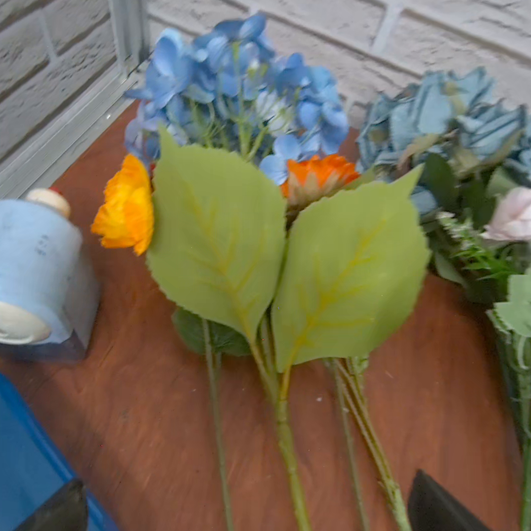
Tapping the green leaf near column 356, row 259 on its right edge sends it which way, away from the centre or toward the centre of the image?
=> toward the centre
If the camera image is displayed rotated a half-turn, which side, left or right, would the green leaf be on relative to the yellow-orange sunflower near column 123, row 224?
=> left
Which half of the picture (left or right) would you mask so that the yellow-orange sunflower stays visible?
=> right
